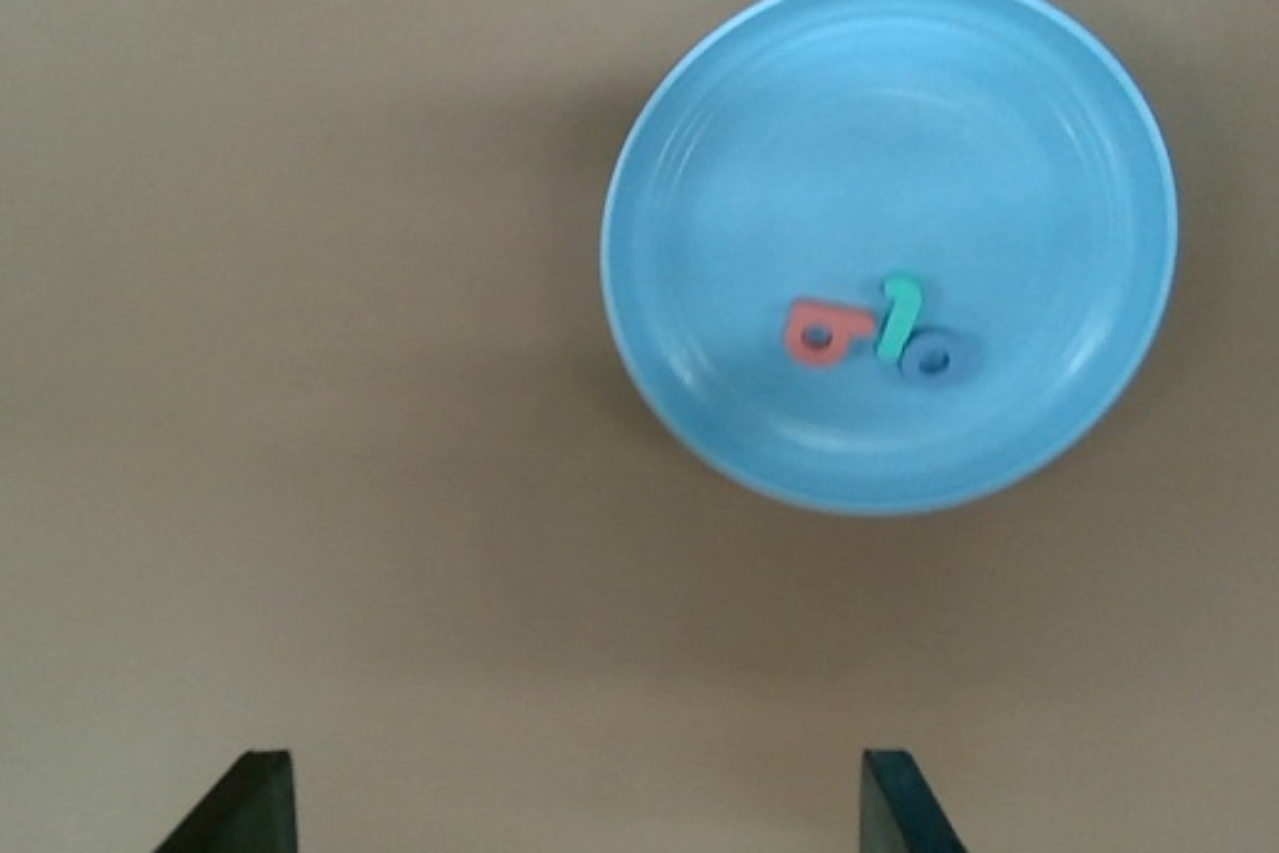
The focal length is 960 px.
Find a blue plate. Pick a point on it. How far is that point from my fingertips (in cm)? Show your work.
Where the fingertips would meet: at (581, 770), depth ~ 16.4 cm
Blue plate: at (891, 224), depth ~ 34.9 cm
Forward = object depth - fingertip depth = 34.9 - 16.4 = 18.5 cm
Right of the fingertips ~ 10.1 cm
Down from the fingertips ~ -12.9 cm
Total distance = sqrt(forward**2 + right**2 + down**2) = sqrt(18.5**2 + 10.1**2 + (-12.9)**2) = 24.7 cm
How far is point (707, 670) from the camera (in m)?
0.453
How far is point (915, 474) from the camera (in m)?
0.375
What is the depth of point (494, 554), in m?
0.444
